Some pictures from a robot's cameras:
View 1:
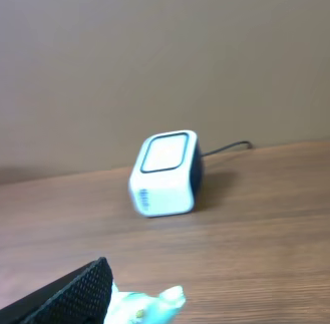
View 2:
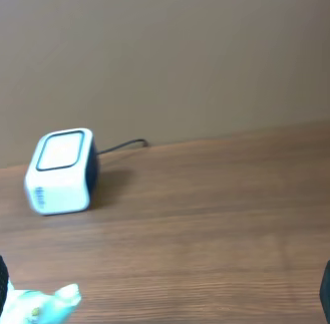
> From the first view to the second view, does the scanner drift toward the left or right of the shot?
Left.
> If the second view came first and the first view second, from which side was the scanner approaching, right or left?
Left.
